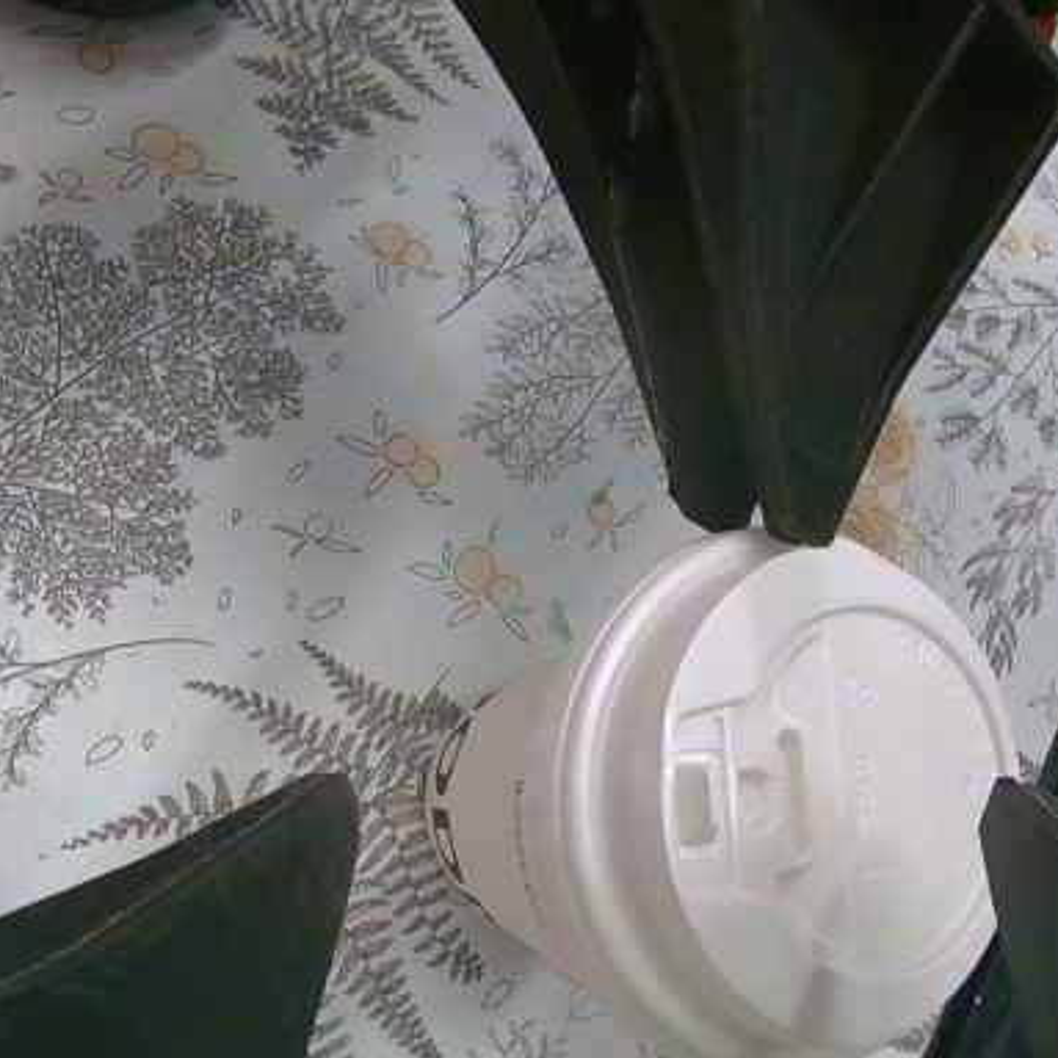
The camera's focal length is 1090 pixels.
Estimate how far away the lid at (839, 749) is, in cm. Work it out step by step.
Physical span ≈ 7.8 cm
Endpoints: (839, 542), (839, 1045)
Apparent span = 1045 − 542 = 503 px
Distance = focal length × physical span ÷ apparent span = 1090 × 7.8 ÷ 503 = 16.9 cm
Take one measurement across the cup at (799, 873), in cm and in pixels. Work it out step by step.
Physical span ≈ 7.9 cm
Endpoints: (606, 618), (913, 1023)
Apparent span = √((913 − 606)² + (1023 − 618)²) = 508 px
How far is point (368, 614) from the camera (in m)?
0.274
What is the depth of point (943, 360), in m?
0.393
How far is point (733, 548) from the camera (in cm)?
17.3
